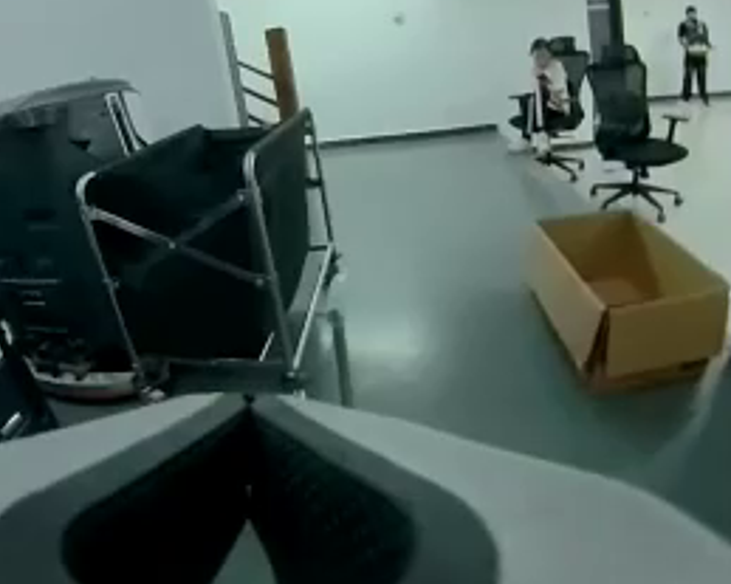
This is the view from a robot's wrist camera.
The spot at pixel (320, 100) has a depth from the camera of 409.0 centimetres.
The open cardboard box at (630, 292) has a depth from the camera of 160.5 centimetres.
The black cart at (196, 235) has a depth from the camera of 94.1 centimetres.
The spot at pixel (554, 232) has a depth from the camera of 158.7 centimetres.
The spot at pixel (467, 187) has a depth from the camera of 288.7 centimetres.
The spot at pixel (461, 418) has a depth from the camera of 125.9 centimetres.
